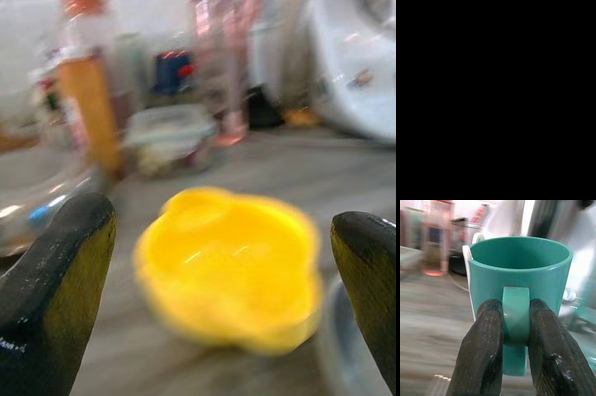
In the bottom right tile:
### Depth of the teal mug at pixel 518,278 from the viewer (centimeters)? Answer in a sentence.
Relative to the camera, the teal mug at pixel 518,278 sits at a depth of 9.2cm.

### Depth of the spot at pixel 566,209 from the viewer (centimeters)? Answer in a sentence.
Relative to the camera, the spot at pixel 566,209 sits at a depth of 37.5cm.

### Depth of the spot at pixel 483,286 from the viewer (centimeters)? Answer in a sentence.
Relative to the camera, the spot at pixel 483,286 sits at a depth of 10.4cm.

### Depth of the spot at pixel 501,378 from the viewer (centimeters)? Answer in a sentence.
Relative to the camera, the spot at pixel 501,378 sits at a depth of 6.9cm.

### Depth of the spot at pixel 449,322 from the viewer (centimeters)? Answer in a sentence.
Relative to the camera, the spot at pixel 449,322 sits at a depth of 31.4cm.

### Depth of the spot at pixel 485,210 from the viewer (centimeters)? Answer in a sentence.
Relative to the camera, the spot at pixel 485,210 sits at a depth of 58.0cm.

